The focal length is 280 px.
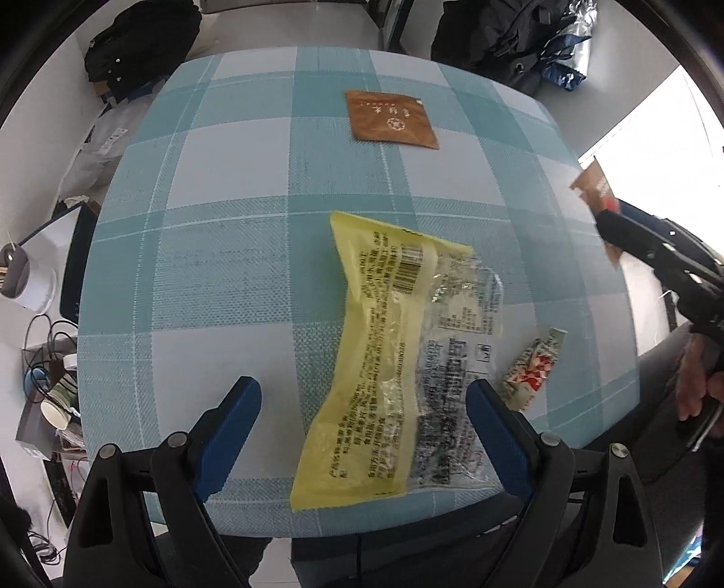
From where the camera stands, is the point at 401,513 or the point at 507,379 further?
the point at 507,379

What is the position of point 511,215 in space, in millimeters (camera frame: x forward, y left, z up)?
(172, -109, 67)

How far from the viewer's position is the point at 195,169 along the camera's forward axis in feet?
0.446

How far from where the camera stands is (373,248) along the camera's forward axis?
0.411ft

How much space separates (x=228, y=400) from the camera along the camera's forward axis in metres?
0.087

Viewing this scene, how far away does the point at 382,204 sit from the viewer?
0.153 metres

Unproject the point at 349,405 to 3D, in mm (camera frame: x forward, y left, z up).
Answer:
(109, 5, -39)

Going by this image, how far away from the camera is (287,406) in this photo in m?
0.120

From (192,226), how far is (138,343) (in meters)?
0.069

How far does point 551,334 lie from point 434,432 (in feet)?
0.305

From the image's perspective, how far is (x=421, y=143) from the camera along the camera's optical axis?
0.555 ft

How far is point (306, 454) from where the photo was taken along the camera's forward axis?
99 mm

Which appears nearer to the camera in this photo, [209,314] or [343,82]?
[209,314]

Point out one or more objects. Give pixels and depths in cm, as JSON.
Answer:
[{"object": "checked teal-and-pale woven tablecloth", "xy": [217, 253], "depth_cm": 12.9}, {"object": "crinkled yellow plastic wrapper", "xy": [385, 362], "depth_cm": 12.4}, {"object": "small red-and-white sachet", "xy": [534, 369], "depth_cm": 13.5}, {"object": "flat square brown packet", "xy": [392, 120], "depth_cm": 16.7}]

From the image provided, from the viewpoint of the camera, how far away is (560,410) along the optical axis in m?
0.146

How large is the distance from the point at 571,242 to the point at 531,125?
0.151m

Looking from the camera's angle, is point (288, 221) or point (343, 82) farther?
point (343, 82)

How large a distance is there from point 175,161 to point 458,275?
0.189 meters
